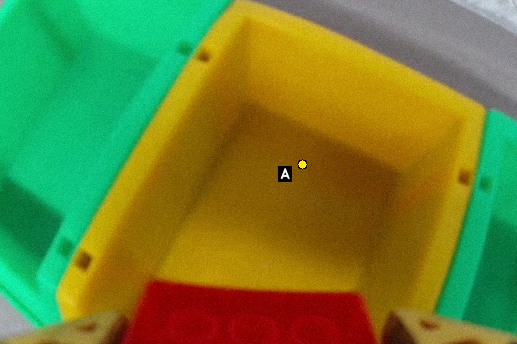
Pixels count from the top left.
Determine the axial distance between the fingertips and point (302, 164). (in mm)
125 millimetres.

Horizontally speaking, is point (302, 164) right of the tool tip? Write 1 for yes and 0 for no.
1

